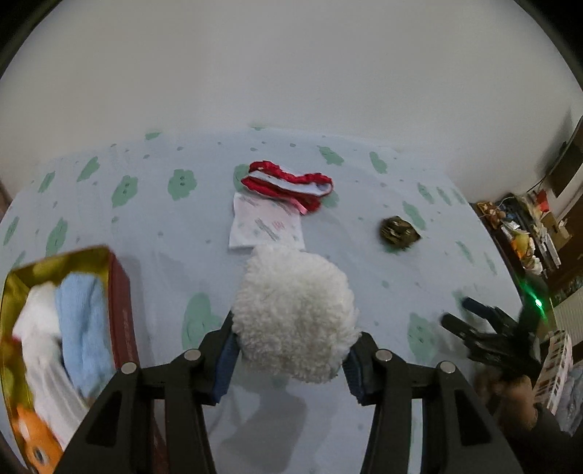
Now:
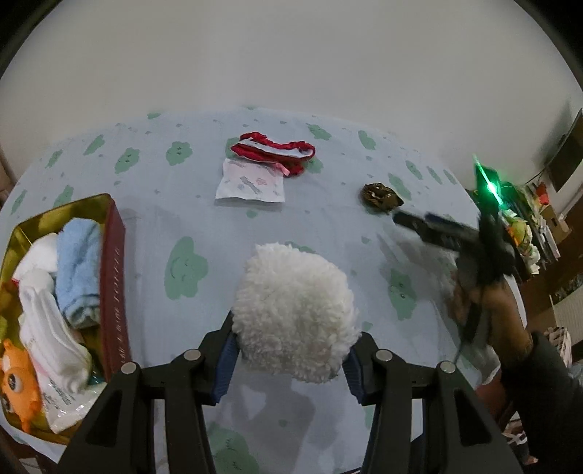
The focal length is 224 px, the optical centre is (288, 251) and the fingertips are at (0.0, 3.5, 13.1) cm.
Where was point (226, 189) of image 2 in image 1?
[240, 234]
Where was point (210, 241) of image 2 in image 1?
[228, 298]
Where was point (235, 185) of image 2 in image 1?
[250, 230]
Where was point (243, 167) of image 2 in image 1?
[257, 205]
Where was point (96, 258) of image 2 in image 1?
[102, 322]
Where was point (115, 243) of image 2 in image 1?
[122, 306]
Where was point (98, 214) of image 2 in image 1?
[97, 263]
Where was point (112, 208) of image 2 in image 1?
[113, 262]
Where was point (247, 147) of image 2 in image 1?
[260, 182]
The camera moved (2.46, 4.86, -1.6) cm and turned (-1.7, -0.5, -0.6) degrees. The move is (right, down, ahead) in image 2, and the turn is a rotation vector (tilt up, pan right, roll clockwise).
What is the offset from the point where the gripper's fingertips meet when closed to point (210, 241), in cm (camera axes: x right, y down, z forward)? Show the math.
In image 1: (228, 298)
Lens distortion: small
Corrected for the turn = (228, 298) rotated by (1.7, 0.5, 0.6) degrees = (230, 290)
Parallax in y = 290 - 241 = 49 px
Pixels from centre = 290 - 251 = 39 px
Depth = (focal length * move down - pixels from centre * move ahead) / parallax = (224 * 4.86 - 39 * (-1.6)) / 49 = (1088.64 - (-62.4)) / 49 = 1151.04 / 49 = 23.5 cm
Right of the camera: about -8.5 cm
Down from the camera: about -1.1 cm
Offset = (right, down, depth) - fingertips = (-8.5, -1.1, 23.5) - (0.0, 3.5, 13.1) = (-8.5, -4.6, 10.4) cm
If I closed now, would that point be between the fingertips? no
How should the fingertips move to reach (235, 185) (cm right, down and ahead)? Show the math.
In image 1: (250, 230)
Lens distortion: too large to triangulate
Depth by eye: about 25.2 cm
Right of the camera: about -6.2 cm
Down from the camera: about -7.8 cm
Offset = (right, down, depth) - fingertips = (-6.2, -7.8, 25.2) - (0.0, 3.5, 13.1) = (-6.2, -11.3, 12.1) cm
If I closed now, would that point be between the fingertips? no
